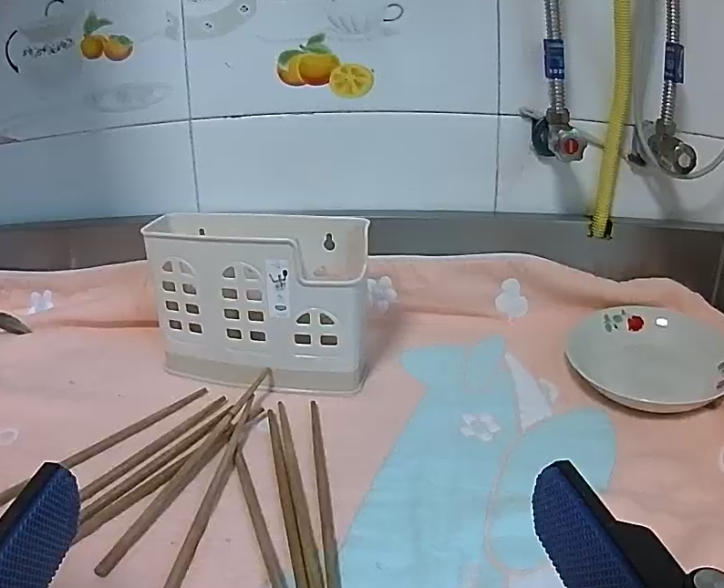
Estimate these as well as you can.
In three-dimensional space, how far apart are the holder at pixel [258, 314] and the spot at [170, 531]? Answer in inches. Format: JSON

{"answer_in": 8}

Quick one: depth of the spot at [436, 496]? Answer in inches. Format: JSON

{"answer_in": 15}

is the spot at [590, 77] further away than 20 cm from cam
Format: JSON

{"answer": true}

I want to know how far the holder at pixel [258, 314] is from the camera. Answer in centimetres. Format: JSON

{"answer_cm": 47}

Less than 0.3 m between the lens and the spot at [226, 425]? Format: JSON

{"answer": false}

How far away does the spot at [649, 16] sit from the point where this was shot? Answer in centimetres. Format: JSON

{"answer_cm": 50}

